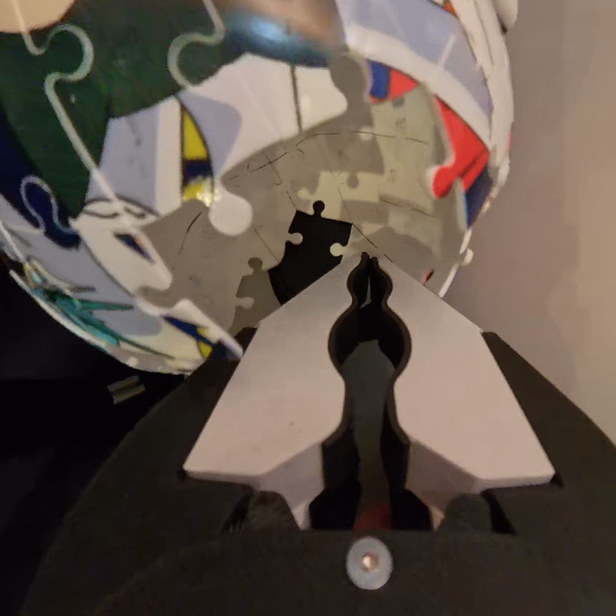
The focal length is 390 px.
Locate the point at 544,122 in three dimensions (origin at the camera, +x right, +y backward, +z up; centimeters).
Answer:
(10.3, -15.1, 8.1)

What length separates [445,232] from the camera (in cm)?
8.2

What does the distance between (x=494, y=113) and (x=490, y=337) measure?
5.0 cm

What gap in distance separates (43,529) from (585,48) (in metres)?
0.293

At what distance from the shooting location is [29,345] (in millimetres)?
170

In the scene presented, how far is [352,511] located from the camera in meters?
0.143

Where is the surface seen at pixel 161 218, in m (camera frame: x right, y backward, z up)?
(-0.020, -0.059, 0.013)

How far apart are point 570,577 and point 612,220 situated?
0.135 metres

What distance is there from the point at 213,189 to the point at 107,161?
1.4 centimetres

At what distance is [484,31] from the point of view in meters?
0.064

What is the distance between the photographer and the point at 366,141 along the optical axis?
60 millimetres

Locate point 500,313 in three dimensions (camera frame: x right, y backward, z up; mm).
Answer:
(75, -138, -2)

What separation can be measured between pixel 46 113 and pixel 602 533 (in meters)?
0.097

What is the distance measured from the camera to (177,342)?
7.7 cm

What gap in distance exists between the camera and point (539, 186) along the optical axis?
0.474ft

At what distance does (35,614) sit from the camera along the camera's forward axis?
0.181ft

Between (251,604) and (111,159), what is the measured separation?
59mm

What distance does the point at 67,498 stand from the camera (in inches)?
6.72
